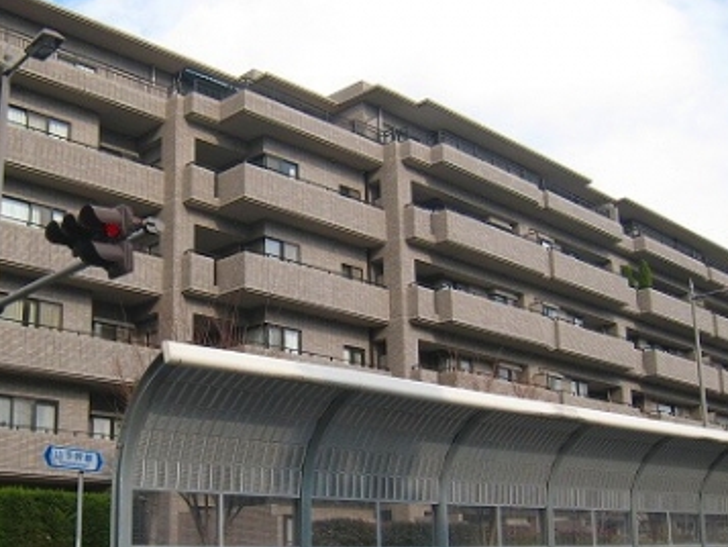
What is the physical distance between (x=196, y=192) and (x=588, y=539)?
743 inches

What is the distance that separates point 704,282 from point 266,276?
37.0m

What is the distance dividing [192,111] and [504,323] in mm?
15268

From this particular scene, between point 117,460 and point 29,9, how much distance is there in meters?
24.2

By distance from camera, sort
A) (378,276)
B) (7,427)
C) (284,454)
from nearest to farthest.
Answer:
(284,454) → (7,427) → (378,276)

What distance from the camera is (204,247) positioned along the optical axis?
37665 millimetres

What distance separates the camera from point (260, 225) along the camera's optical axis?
3740cm

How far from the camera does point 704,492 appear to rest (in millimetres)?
24894

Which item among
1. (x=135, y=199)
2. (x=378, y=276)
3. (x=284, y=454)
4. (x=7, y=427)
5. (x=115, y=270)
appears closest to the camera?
(x=115, y=270)

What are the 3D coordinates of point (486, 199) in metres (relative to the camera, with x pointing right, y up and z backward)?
(5.31, 3.24, -47.84)

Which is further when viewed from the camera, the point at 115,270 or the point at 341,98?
the point at 341,98

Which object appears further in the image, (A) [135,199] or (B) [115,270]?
(A) [135,199]

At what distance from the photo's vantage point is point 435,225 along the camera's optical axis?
137 feet

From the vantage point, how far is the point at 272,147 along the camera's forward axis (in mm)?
38905

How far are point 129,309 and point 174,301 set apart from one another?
181 centimetres

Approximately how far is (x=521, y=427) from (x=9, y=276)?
1760cm

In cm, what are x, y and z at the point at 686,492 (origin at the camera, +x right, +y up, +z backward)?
(713, -488, -2438)

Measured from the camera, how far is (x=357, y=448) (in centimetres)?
1635

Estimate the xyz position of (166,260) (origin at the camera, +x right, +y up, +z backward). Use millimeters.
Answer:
(-6393, 437, -34403)

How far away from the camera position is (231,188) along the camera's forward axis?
35.8 meters

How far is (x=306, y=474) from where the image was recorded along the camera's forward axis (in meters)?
15.6

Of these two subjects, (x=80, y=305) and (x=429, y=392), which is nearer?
(x=429, y=392)

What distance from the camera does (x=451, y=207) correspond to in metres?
45.9
